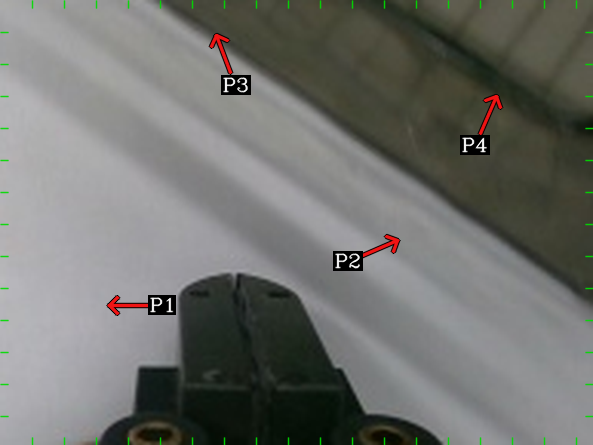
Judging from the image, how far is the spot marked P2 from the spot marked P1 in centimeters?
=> 5.3 cm
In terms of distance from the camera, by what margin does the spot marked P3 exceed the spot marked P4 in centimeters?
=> 2.5 cm
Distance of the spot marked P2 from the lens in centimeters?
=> 12.7 cm
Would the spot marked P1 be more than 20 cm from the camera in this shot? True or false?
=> false
